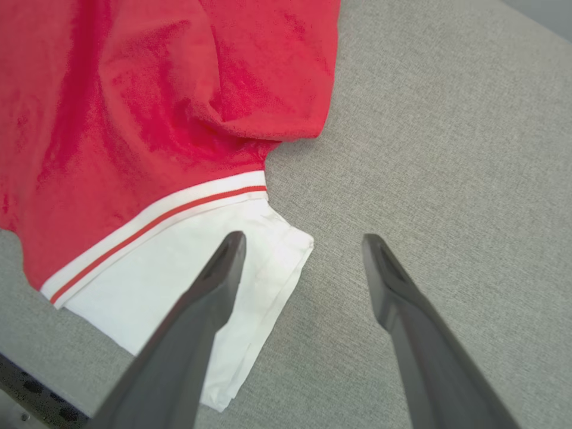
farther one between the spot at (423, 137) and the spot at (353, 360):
The spot at (423, 137)
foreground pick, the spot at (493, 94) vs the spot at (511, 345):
The spot at (511, 345)
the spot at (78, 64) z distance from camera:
0.19 meters
